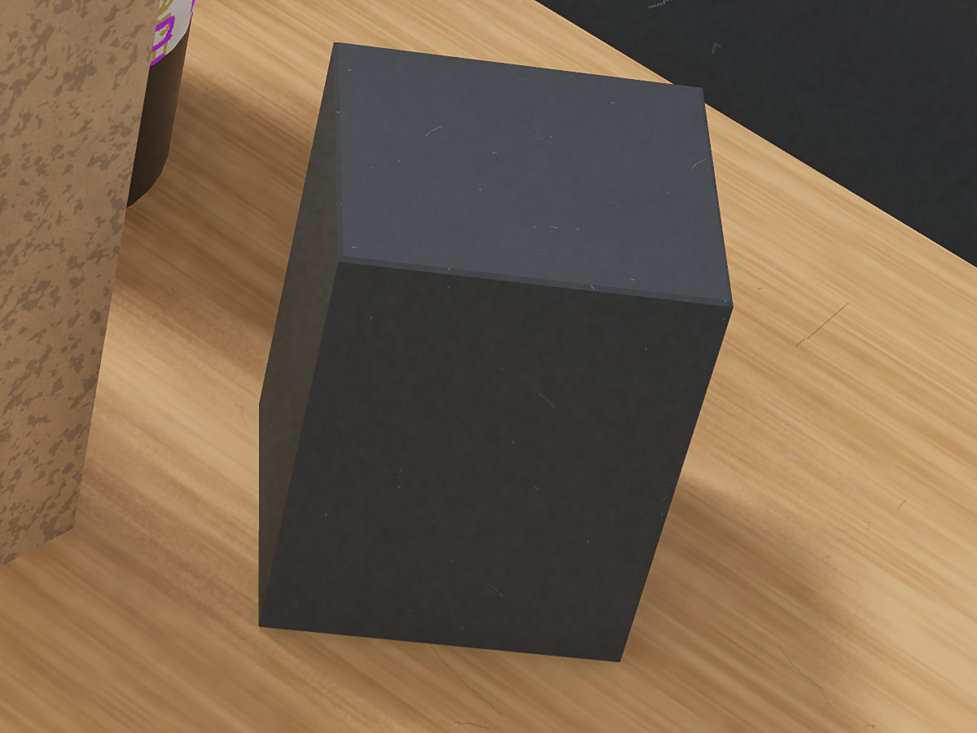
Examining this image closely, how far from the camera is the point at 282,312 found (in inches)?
28.83

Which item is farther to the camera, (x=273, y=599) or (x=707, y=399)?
(x=707, y=399)

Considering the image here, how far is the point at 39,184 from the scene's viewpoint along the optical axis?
64.3 cm

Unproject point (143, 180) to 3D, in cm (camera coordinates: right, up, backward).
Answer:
(-7.6, 4.1, -79.8)

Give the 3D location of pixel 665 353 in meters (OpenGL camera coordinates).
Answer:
(0.033, 0.002, -0.668)

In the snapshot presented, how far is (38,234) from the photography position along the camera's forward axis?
0.652 m

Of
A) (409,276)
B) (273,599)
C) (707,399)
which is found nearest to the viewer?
(409,276)

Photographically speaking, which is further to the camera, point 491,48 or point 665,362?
point 491,48

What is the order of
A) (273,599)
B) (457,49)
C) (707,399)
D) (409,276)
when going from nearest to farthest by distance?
(409,276), (273,599), (707,399), (457,49)

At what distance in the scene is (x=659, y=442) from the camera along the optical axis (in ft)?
2.242

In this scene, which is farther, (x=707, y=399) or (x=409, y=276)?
(x=707, y=399)

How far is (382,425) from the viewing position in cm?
67.7

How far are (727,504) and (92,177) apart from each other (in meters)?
0.177

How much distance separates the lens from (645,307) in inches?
25.97

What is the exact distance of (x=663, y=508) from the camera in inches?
27.37

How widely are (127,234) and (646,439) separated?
0.159 m

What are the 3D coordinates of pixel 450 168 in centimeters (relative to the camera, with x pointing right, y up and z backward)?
(-0.7, 3.7, -67.3)

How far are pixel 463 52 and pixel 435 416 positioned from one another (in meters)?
0.205

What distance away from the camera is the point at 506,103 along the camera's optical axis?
690 millimetres

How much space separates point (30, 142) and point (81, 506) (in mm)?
117

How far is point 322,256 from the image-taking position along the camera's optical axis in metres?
0.675

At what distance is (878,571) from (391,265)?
0.159 meters

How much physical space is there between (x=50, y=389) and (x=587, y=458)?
4.03 inches
